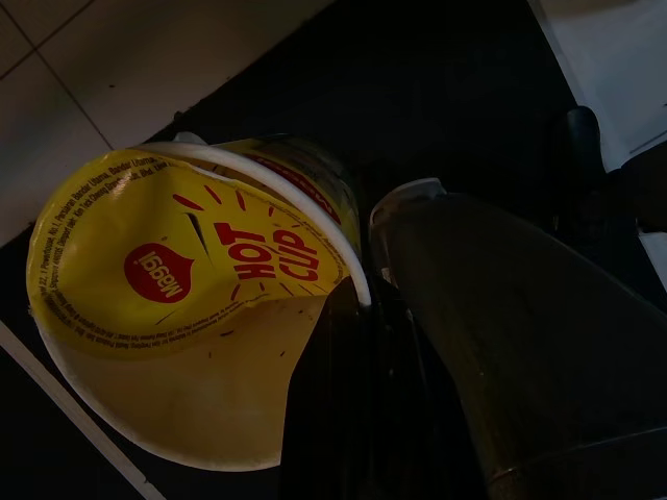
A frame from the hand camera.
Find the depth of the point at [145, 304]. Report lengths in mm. roughly 139 millimeters
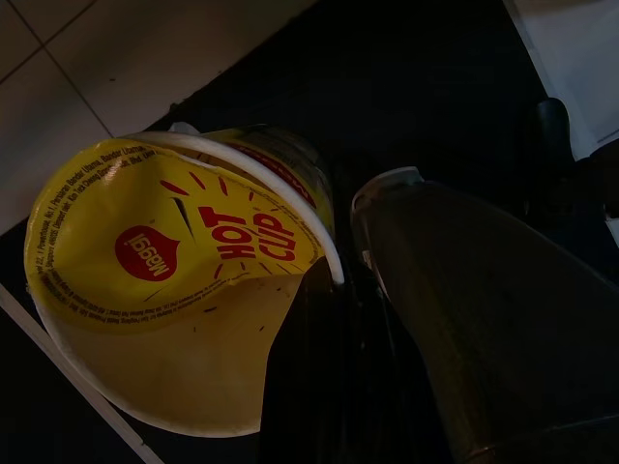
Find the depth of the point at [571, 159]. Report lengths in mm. roughly 579 millimeters
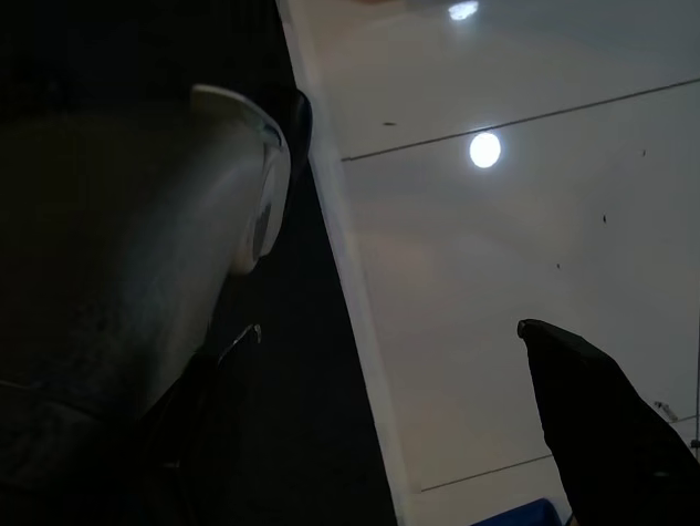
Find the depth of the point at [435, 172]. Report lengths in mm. roughly 621 millimeters
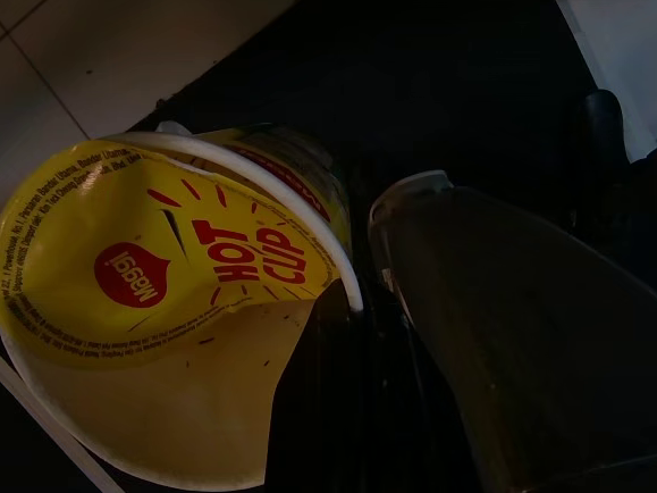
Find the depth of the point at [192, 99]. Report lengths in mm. roughly 598 millimeters
